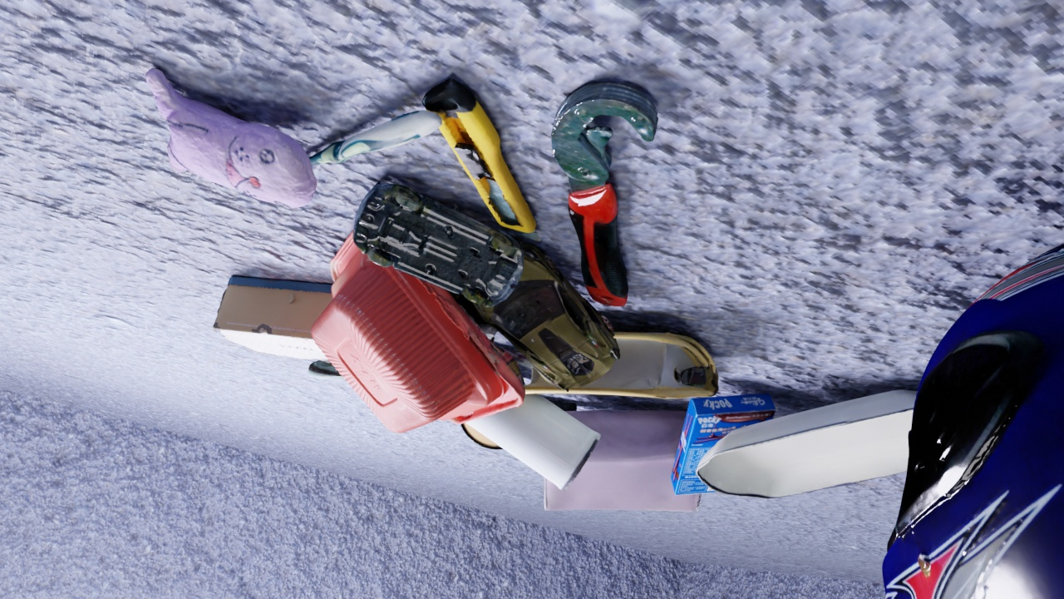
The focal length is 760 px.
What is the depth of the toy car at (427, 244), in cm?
52.9
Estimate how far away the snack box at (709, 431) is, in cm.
83.5
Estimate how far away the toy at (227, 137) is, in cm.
46.7
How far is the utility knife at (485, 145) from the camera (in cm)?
46.7
